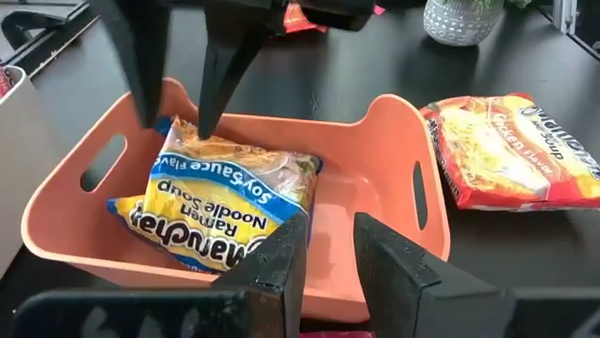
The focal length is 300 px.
- TCP advance needed to reach the orange-red Maruchan packet @ (519, 167): 11.4 centimetres
- L/R of the orange-red Maruchan packet @ (519, 167) w.r.t. gripper: right
